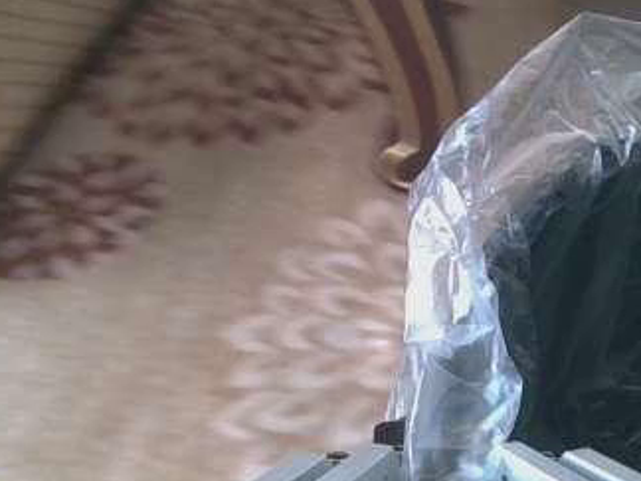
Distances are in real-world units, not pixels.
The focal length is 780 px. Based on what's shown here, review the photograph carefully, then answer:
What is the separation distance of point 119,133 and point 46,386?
401 mm

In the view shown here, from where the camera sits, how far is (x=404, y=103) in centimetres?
75.5

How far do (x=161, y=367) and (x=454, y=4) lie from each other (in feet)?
2.23

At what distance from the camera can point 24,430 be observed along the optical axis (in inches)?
27.73

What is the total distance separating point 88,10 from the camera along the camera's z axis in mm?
1110

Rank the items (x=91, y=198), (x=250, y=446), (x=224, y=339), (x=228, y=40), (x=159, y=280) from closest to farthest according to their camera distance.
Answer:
(x=250, y=446) → (x=224, y=339) → (x=159, y=280) → (x=91, y=198) → (x=228, y=40)

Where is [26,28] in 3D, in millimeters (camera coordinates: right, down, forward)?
(-352, -255, 979)

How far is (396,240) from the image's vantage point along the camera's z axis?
0.78 meters

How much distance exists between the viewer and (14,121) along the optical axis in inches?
37.99

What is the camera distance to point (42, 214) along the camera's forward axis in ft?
3.08

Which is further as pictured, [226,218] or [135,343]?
[226,218]

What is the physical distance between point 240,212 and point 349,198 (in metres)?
0.12

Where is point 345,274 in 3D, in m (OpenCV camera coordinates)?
(0.026, 0.033, 0.760)

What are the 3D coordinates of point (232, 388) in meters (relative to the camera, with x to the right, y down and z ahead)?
(-0.075, 0.130, 0.688)

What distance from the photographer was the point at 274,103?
3.312 ft

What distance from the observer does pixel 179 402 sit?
68.8 centimetres

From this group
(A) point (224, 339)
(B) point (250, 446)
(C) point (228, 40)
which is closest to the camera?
(B) point (250, 446)

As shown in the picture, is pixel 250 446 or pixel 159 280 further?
pixel 159 280

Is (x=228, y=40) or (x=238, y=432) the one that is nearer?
(x=238, y=432)

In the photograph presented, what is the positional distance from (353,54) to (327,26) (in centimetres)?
9.5

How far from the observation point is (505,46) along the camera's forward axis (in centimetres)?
99.7

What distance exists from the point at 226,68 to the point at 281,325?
1.639 ft

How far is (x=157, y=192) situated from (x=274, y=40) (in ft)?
1.10
